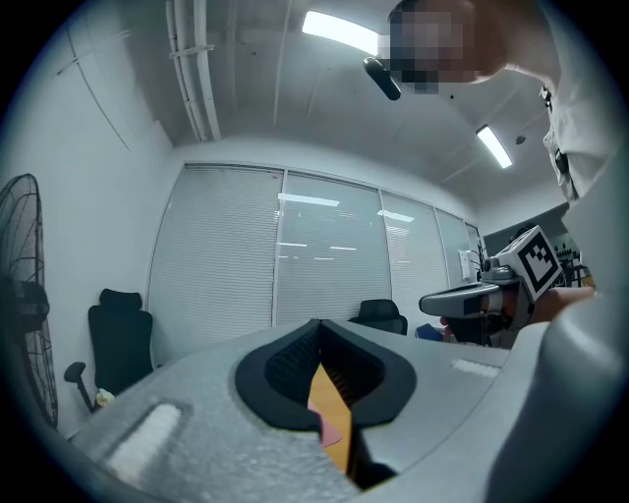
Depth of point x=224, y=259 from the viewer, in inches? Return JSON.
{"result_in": 42.2}
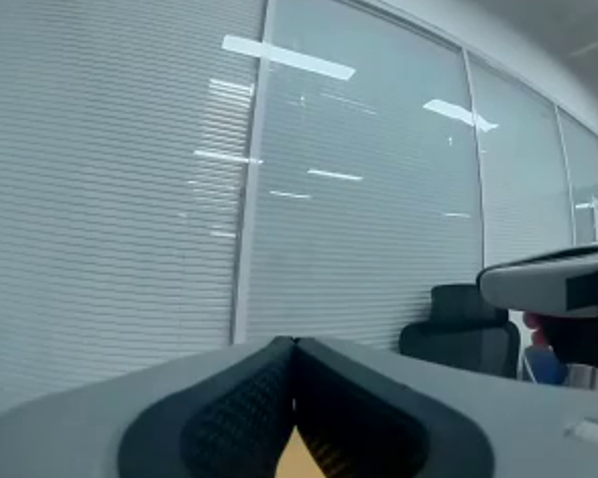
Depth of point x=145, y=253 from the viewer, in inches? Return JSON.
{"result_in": 32.8}
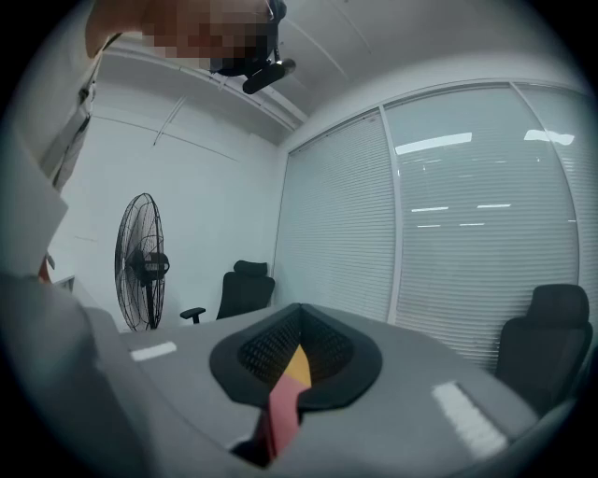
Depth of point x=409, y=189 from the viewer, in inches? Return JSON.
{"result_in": 26.1}
